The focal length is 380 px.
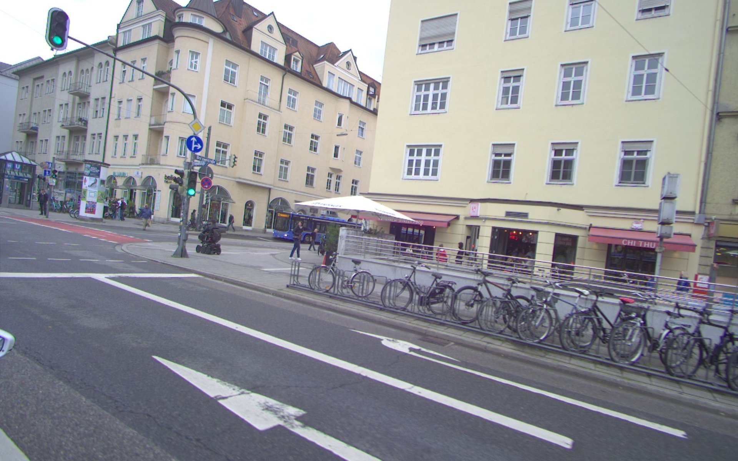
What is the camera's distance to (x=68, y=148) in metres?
46.7

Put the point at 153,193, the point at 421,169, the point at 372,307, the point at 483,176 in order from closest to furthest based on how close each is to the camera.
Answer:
the point at 372,307 → the point at 483,176 → the point at 421,169 → the point at 153,193

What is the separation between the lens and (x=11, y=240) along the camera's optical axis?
12362 millimetres

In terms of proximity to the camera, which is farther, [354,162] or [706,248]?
[354,162]

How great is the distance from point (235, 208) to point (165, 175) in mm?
6793

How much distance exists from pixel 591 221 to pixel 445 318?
12423 millimetres

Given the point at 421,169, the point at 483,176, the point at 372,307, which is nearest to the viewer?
the point at 372,307

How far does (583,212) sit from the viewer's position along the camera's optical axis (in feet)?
56.6

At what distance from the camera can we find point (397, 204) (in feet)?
73.3

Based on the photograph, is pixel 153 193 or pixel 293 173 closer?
pixel 153 193

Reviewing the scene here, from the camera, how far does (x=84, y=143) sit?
45.7 m

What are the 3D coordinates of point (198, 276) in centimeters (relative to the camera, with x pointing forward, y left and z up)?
(1031, 467, -92)

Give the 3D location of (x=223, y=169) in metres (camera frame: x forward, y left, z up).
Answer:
(36.96, 14.34, 6.66)

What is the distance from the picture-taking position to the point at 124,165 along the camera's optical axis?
129 feet

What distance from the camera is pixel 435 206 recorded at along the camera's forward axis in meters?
21.1

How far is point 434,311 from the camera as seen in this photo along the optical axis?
8546 mm

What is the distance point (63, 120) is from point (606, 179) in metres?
59.4

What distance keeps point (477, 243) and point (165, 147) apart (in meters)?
30.1

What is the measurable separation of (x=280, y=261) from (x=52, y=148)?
5180cm

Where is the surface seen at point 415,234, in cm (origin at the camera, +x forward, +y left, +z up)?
(3073, -365, 46)

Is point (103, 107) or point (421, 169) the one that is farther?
point (103, 107)

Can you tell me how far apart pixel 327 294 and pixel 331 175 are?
132ft

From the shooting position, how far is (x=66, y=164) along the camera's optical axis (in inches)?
1839
